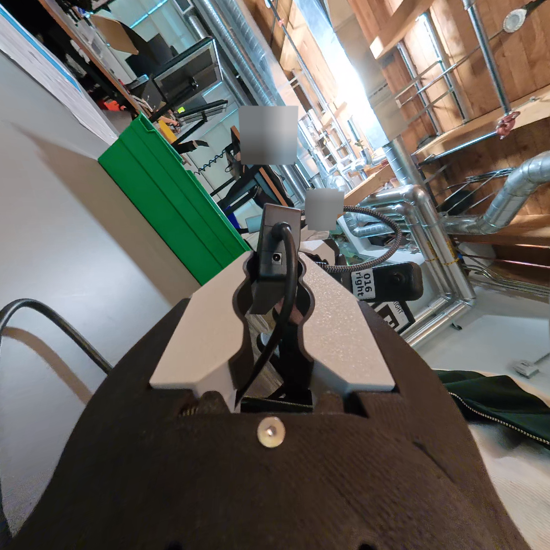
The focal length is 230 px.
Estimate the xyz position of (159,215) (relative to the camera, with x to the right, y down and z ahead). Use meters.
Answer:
(-0.191, -0.098, 0.381)

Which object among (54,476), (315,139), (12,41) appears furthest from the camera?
(315,139)

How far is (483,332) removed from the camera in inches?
102.79

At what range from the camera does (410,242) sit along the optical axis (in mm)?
3493

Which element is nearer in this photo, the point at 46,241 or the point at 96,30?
the point at 46,241

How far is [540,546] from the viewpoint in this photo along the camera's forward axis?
185 mm

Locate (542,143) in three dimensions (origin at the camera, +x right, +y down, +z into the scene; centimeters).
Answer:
(243.5, -119.9, 210.1)

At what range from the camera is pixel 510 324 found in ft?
8.240

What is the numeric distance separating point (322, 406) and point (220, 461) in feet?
0.086

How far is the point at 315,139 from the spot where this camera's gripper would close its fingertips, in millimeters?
5260

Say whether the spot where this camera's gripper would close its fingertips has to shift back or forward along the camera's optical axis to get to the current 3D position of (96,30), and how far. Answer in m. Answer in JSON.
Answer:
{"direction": "forward", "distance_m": 1.709}

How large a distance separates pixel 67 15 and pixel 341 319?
11.001 feet

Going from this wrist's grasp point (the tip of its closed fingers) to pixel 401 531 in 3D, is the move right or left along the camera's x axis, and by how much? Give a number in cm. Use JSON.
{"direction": "right", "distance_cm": 2.1}

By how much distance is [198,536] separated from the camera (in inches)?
1.48

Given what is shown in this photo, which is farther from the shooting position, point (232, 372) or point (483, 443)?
point (483, 443)

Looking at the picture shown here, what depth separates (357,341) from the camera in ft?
0.250

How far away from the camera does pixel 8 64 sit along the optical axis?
31.0 centimetres

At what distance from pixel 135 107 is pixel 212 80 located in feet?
6.137

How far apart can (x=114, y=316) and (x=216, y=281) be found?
0.425ft

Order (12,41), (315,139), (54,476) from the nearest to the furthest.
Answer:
(54,476), (12,41), (315,139)

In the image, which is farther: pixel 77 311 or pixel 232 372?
pixel 77 311

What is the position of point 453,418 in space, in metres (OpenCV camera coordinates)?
(0.044, 0.035, 0.056)

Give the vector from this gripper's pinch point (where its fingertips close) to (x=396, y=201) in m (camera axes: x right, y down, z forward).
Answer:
(1.421, -0.849, 2.549)

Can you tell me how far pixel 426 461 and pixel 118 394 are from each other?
0.073 m

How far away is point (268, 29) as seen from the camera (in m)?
4.464

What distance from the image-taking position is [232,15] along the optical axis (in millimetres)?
4010

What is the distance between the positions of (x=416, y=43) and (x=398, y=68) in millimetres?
302
